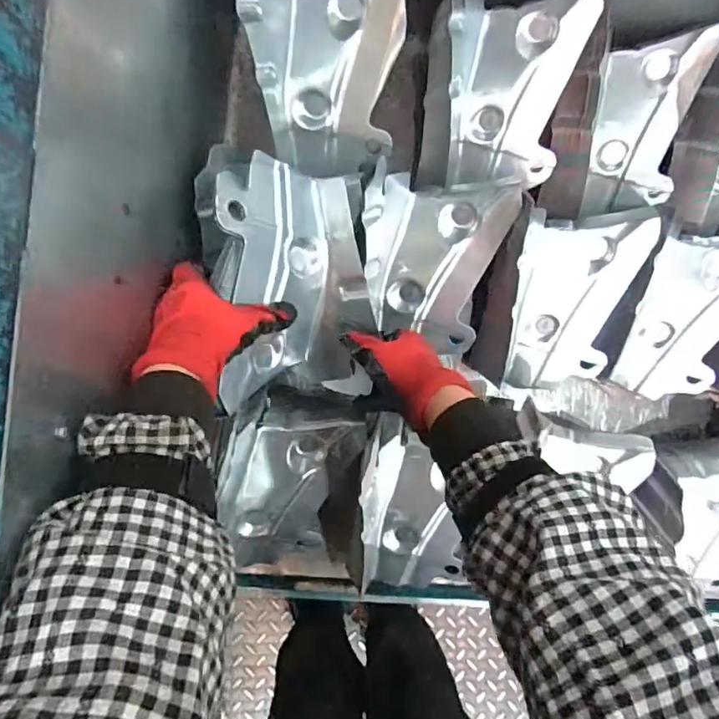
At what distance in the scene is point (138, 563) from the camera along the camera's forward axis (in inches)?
8.71

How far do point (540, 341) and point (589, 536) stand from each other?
0.976 feet

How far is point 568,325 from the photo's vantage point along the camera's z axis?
1.687 feet

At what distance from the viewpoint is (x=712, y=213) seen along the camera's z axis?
1.816ft

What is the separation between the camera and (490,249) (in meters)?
0.48

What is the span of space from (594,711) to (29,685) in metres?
0.21

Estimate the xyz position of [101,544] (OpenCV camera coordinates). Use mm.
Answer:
(-110, 78, 223)

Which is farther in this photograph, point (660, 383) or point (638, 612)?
point (660, 383)

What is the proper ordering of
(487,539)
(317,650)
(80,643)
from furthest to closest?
(317,650) → (487,539) → (80,643)

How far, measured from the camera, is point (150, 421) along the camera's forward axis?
0.28 meters

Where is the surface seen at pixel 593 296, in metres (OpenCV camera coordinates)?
(0.233, -0.064, 0.498)

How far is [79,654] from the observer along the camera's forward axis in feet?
0.63

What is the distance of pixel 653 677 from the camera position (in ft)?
0.65

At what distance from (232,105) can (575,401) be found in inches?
20.76

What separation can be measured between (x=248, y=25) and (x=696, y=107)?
450 mm

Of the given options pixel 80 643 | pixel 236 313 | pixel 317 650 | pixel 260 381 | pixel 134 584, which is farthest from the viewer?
pixel 317 650

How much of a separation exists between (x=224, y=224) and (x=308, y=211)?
90mm

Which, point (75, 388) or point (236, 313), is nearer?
point (75, 388)

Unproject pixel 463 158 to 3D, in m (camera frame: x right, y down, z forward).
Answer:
(0.108, -0.209, 0.515)

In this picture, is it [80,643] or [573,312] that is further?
[573,312]

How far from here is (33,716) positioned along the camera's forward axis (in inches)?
6.89

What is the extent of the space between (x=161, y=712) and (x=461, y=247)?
413mm

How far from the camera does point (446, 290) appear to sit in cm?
50.4
